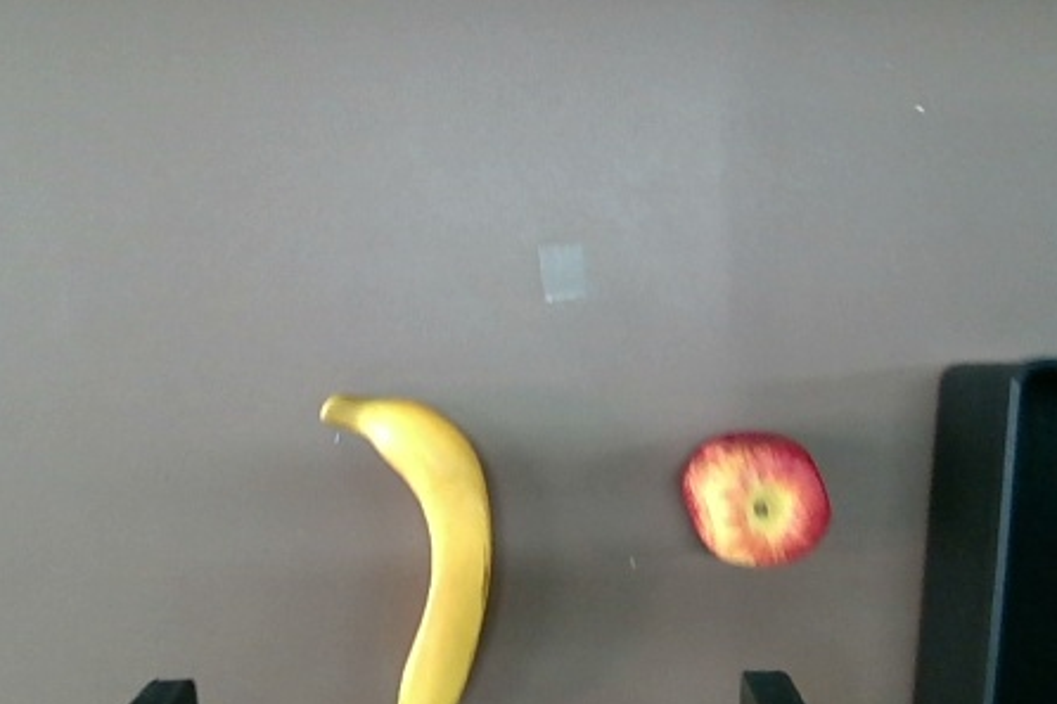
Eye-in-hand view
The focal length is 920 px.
**Once the image is turned upside down by a half-turn rotation, is the banana on the left or right of the apple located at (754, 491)? Answer in JSON.**
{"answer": "right"}

**From the viewpoint of someone standing in front of the camera but facing toward the lens, on which side, right or left, does the banana sit relative to the apple? Answer in JSON.**
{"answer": "right"}

